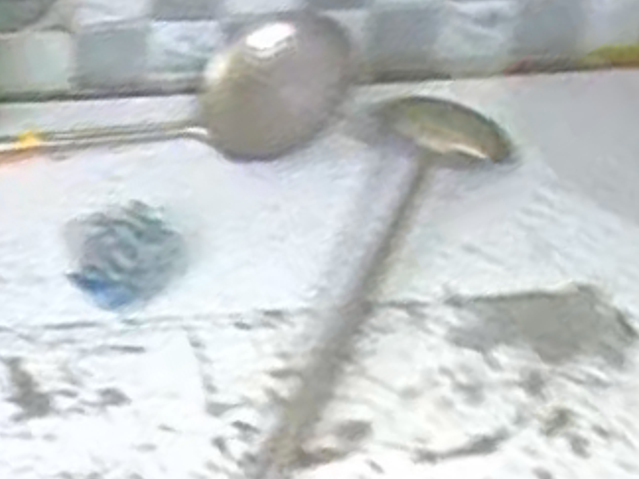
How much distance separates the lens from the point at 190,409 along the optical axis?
913 millimetres

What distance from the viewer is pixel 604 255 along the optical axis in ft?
3.67

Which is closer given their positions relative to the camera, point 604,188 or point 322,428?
point 322,428

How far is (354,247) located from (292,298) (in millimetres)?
79

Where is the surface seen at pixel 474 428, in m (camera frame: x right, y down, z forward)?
(0.118, 0.147, 0.934)

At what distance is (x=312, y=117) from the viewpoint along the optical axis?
1131mm

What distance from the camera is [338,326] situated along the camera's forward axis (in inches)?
39.16

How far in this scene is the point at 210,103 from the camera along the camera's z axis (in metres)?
1.14

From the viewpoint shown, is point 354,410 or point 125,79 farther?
point 125,79

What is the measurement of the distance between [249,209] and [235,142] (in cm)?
9.9

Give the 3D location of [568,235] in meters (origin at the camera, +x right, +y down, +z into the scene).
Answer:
(0.229, -0.004, 1.130)

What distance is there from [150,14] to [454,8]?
1.040ft

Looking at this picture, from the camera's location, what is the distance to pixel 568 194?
116.2 cm

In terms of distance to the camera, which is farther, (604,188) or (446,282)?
(604,188)

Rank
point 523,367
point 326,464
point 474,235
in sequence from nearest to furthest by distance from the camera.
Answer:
point 326,464
point 523,367
point 474,235

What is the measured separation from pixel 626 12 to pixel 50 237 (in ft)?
2.21

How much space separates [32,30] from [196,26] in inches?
6.64

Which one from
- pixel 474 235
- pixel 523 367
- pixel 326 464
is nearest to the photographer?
pixel 326 464

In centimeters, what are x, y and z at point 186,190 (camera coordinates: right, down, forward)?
(-12.4, -4.6, 107.5)

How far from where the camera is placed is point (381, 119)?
1140 millimetres

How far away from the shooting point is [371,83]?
3.957 feet

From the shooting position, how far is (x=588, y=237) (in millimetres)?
1135

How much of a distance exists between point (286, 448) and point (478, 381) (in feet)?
0.58
